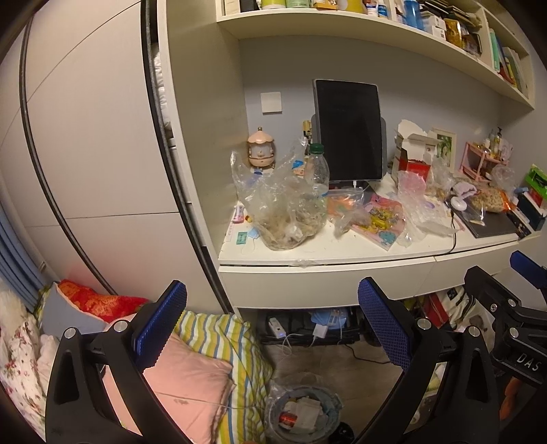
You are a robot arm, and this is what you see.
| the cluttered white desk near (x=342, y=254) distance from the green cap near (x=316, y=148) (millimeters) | 253 |
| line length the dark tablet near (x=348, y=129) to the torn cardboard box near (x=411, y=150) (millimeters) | 284 |
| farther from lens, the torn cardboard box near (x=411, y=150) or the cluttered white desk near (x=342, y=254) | torn cardboard box |
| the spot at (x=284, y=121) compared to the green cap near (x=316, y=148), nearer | green cap near (x=316, y=148) |
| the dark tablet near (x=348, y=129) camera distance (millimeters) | 568 |
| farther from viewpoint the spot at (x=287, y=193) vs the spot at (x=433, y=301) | spot at (x=433, y=301) |
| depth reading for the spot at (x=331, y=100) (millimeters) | 538 |
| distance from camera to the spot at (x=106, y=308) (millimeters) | 588 |
